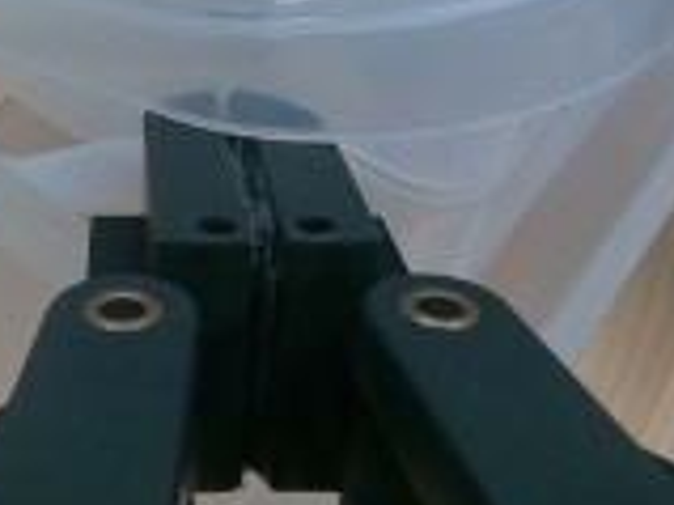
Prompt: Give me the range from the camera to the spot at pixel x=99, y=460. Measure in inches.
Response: 2.4

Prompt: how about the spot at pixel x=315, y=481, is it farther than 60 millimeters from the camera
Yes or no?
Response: Yes.

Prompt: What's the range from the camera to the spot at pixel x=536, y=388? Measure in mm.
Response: 74

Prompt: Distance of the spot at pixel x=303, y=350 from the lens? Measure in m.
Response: 0.089

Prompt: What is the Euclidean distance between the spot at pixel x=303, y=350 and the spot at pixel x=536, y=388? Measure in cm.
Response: 2.4

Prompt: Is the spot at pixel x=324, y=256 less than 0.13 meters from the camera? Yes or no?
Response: Yes.

